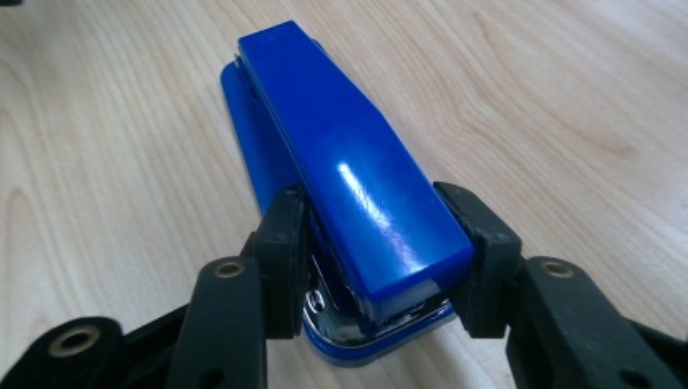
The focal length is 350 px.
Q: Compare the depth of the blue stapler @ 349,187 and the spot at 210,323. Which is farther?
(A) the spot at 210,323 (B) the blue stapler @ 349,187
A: B
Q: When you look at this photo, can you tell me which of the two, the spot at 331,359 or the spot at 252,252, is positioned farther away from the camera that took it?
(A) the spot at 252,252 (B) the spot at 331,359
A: B
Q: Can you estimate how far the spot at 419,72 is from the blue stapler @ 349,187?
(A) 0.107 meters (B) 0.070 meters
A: A
